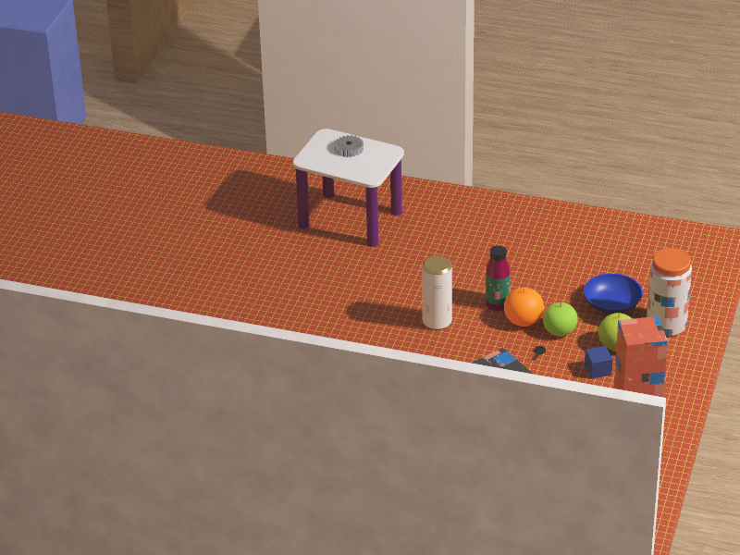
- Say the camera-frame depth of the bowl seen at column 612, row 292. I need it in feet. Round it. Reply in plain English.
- It's roughly 14 ft from the lens.
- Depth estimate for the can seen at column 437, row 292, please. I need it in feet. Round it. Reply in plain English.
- Approximately 13 ft.
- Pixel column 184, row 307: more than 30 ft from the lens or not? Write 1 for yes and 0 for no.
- 0
